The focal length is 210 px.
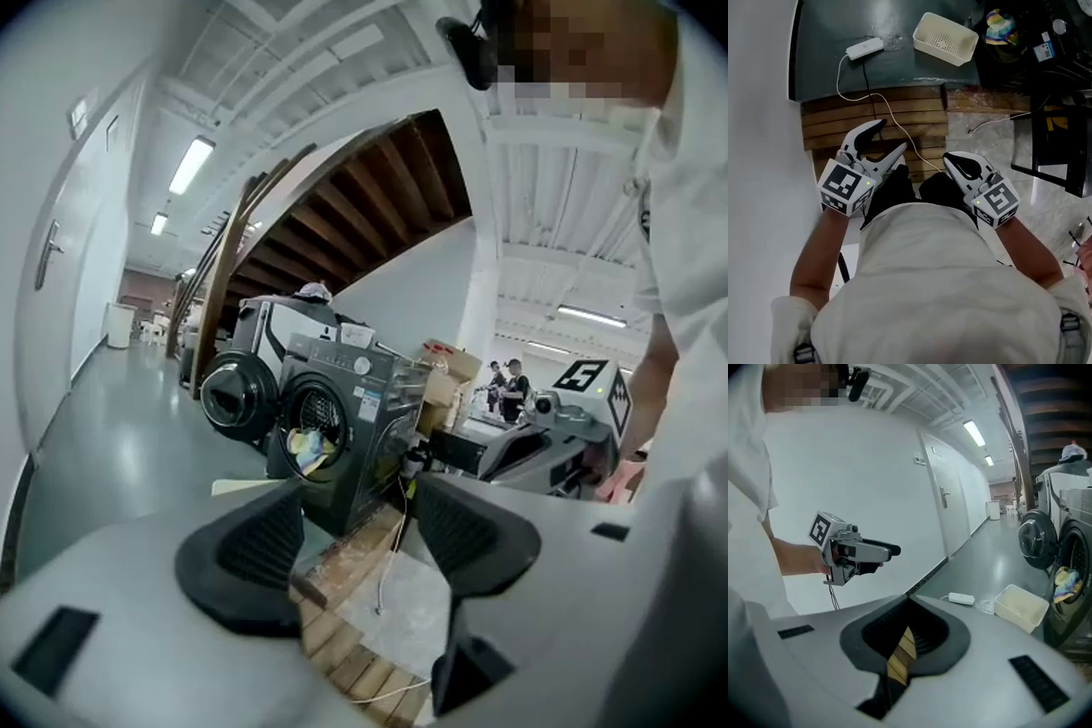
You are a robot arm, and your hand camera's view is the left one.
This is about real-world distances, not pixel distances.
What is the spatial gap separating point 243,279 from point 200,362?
39.53 inches

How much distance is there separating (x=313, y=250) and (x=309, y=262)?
8.15 inches

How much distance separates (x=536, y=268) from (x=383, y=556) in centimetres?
373.3

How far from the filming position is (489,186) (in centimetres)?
129.6

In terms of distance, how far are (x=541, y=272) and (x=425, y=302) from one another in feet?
6.86

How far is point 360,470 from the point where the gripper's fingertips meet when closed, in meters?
0.76

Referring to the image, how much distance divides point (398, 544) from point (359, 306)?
2.39 metres

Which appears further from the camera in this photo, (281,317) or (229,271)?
(229,271)

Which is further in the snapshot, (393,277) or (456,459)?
(393,277)

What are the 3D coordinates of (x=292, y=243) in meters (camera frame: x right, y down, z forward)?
(-0.671, -1.144, 1.815)

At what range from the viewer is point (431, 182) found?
4.992 ft

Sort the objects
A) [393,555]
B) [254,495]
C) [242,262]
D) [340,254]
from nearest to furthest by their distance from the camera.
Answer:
[254,495] < [393,555] < [242,262] < [340,254]

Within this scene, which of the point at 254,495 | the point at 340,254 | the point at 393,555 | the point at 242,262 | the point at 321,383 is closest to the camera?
the point at 254,495

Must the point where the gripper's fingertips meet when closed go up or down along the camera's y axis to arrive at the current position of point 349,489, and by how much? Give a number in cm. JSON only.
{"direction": "down", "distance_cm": 45.9}

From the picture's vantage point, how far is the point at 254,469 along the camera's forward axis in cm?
115.5

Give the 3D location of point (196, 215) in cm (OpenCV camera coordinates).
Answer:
(-292.1, -265.4, 273.0)

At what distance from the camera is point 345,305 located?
105.88 inches

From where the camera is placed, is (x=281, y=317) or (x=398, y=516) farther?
(x=281, y=317)

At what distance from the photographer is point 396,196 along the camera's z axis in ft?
5.49

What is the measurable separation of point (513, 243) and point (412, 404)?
2650 mm

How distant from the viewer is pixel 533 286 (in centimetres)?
298.8

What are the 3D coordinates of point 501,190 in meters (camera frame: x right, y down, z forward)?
(1.287, -1.615, 1.482)

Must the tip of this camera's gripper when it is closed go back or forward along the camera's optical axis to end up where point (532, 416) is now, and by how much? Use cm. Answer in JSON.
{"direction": "forward", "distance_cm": 10.0}

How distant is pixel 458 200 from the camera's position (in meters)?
1.77

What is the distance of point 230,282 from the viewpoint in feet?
6.43

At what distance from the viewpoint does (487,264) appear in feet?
8.08

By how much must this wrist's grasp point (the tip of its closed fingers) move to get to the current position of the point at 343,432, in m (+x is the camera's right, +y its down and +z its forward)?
(-0.084, 0.220, 0.715)
